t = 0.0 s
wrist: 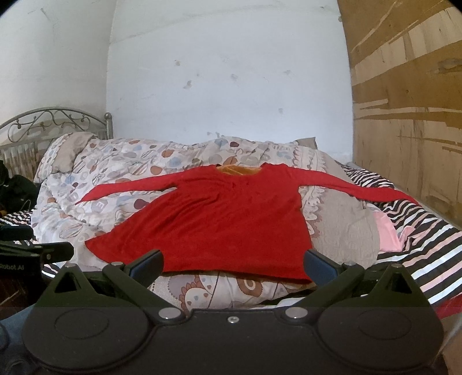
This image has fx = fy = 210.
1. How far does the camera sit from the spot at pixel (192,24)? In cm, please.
146.1
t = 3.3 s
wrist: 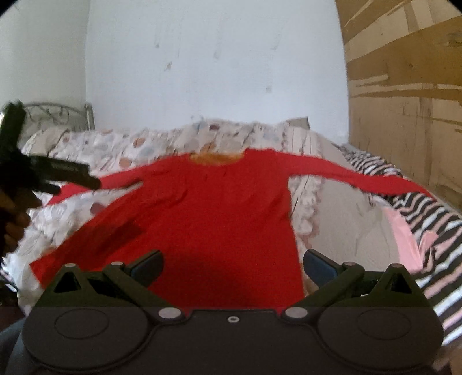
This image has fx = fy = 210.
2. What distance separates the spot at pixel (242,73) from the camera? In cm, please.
140.6
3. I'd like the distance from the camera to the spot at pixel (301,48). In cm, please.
124.8
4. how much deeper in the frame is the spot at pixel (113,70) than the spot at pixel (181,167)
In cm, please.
95.4
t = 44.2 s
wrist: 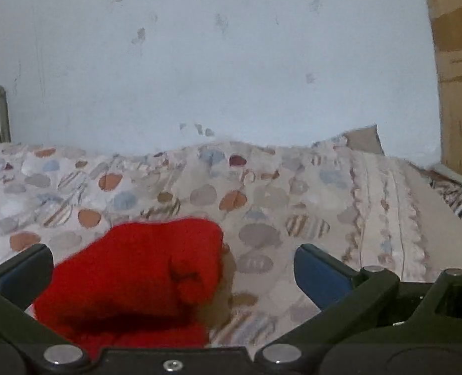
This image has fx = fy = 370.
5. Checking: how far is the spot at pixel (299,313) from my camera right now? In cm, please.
42.1
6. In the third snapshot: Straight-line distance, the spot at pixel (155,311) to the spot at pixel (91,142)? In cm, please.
163.0
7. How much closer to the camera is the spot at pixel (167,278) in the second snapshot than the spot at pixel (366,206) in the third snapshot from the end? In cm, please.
31.3
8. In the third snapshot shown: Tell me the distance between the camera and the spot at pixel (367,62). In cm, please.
150.4
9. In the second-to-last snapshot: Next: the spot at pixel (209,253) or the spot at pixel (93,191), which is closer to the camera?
spot at pixel (209,253)
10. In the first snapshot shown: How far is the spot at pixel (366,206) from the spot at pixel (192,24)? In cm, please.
200.9
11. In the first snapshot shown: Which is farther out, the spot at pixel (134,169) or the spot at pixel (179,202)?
spot at pixel (134,169)
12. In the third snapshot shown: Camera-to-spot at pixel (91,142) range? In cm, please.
181.6
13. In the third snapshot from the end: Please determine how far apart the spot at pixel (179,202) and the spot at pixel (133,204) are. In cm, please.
14.5
